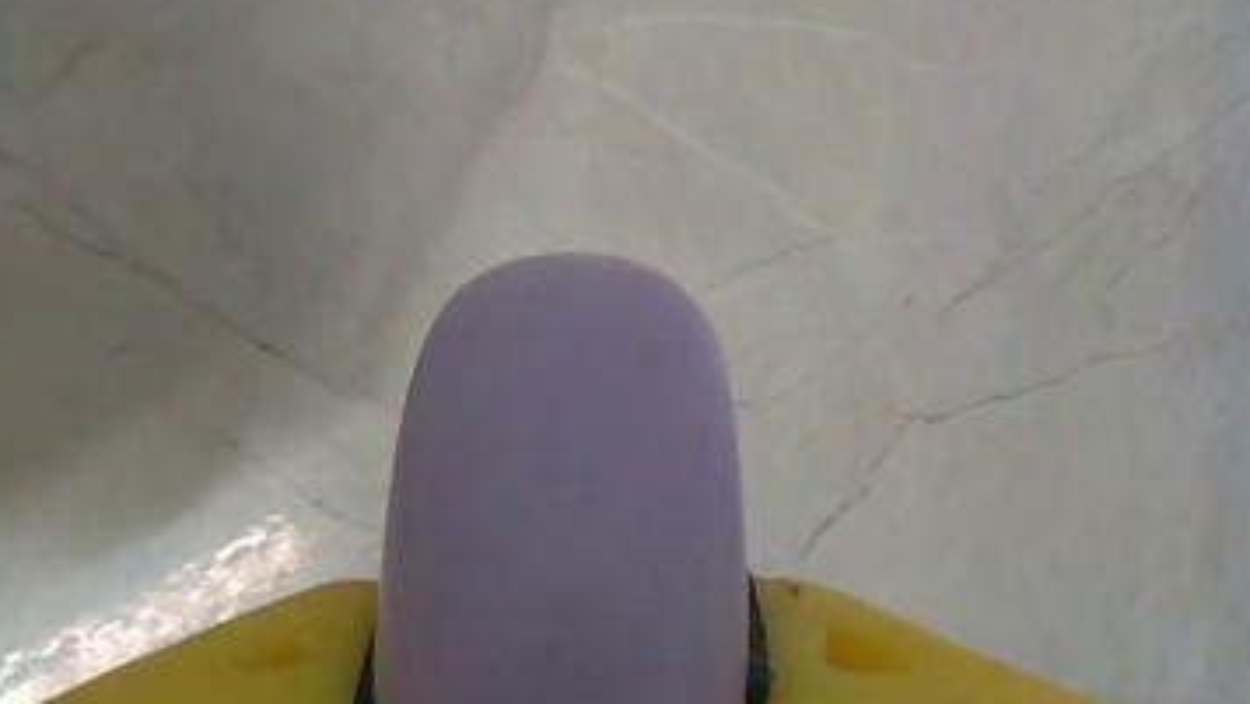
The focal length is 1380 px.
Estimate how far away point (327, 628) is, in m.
0.081
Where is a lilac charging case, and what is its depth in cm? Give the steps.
Location: (565, 499)
Edges: (379, 619), (751, 619)
Apparent size = 751 - 379 = 372 px
Real size: about 1.9 cm
Depth = focal length * real size / apparent size = 1380 * 1.9 / 372 = 7.0 cm
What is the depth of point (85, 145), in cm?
10.7
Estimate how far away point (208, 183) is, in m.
0.114
